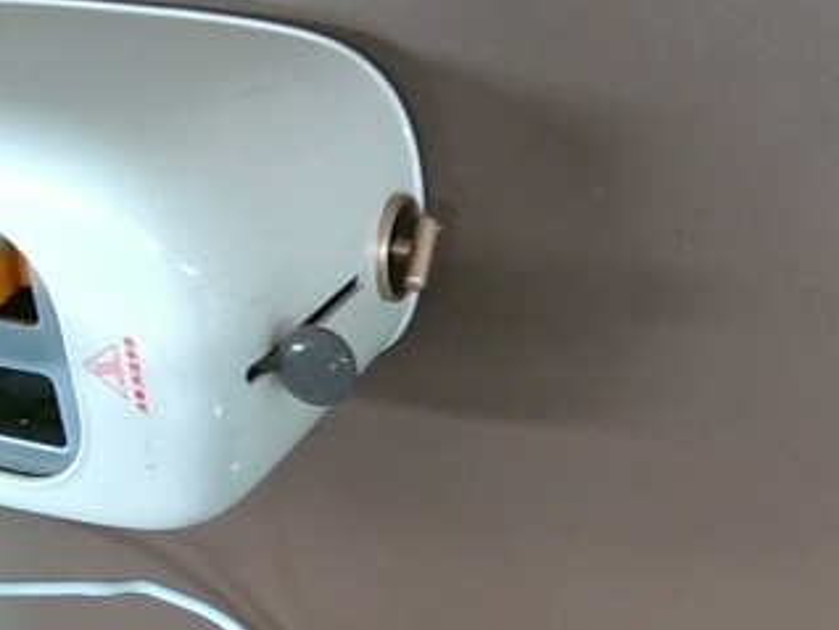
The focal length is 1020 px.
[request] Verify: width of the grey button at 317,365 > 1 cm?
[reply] yes
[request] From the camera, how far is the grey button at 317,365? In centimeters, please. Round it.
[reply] 29 cm
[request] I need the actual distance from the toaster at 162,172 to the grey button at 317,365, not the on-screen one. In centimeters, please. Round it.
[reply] 7 cm
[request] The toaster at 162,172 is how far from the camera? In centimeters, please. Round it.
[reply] 27 cm
